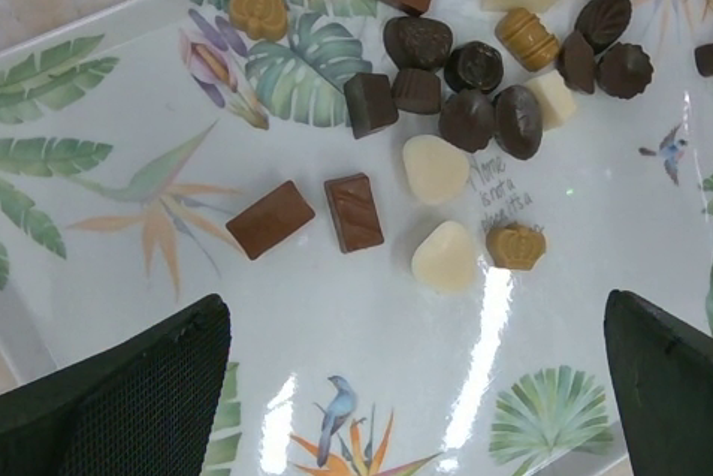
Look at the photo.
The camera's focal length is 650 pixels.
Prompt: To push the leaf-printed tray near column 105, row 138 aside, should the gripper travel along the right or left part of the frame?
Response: left

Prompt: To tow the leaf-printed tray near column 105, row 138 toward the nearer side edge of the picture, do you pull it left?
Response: yes

